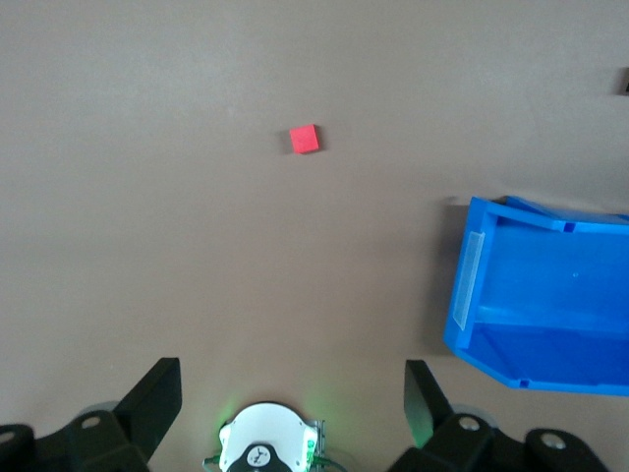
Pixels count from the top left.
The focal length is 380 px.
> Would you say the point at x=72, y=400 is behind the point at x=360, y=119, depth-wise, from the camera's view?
Yes
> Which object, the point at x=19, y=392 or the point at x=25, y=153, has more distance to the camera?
The point at x=19, y=392
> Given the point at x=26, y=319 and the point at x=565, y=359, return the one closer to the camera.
The point at x=565, y=359
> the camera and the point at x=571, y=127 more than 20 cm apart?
Yes
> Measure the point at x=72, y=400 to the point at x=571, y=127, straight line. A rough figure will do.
Approximately 99 cm
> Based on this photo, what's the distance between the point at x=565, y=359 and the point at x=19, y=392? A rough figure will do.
Approximately 97 cm
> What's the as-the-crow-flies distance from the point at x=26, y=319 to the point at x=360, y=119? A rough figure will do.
Approximately 68 cm
